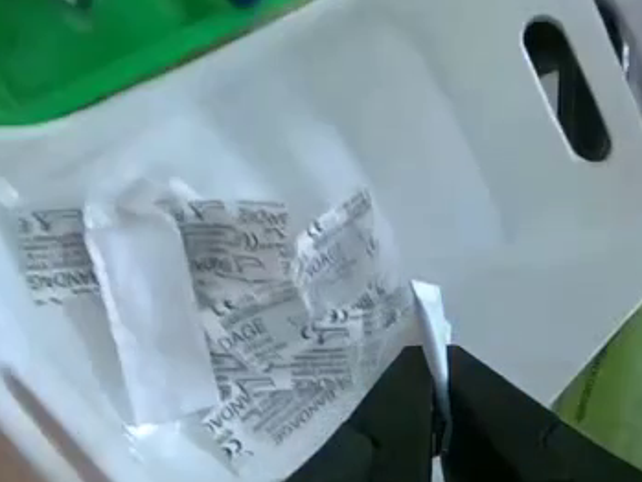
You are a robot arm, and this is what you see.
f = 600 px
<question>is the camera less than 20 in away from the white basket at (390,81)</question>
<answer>yes</answer>
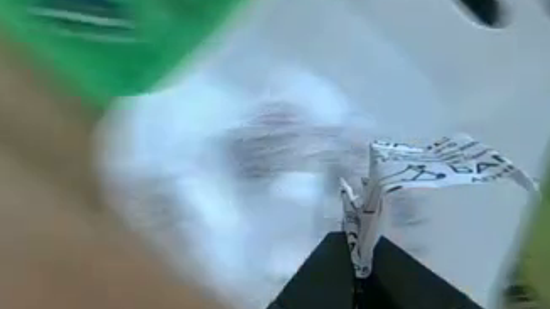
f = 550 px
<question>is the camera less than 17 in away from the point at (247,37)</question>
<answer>yes</answer>
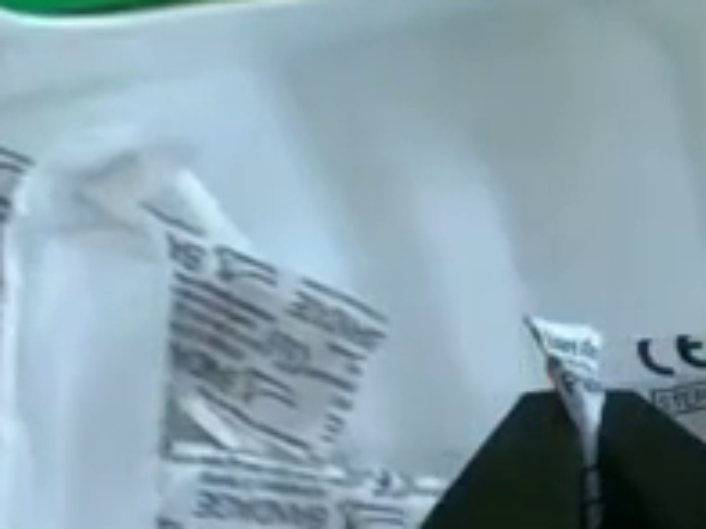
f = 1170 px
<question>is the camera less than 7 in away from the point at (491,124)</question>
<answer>no</answer>
